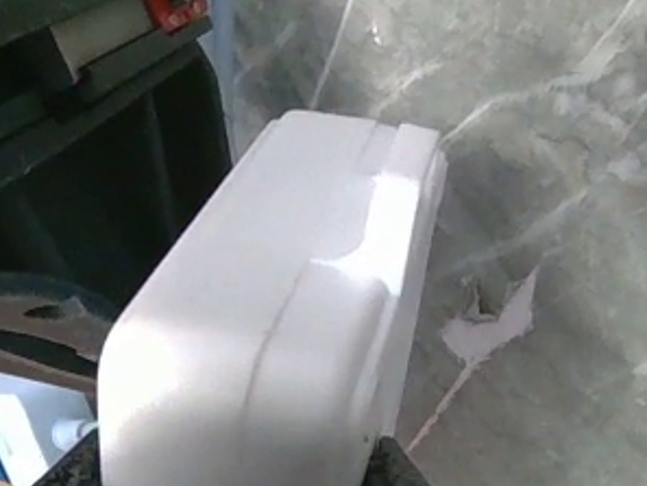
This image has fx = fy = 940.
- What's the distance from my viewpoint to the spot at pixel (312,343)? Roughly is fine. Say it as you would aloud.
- Eleven centimetres.
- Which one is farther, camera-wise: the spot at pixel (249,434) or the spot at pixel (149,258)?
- The spot at pixel (149,258).
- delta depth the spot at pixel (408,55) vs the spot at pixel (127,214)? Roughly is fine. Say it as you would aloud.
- Five centimetres.
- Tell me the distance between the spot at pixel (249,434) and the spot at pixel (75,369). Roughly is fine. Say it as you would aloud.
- Eight centimetres.
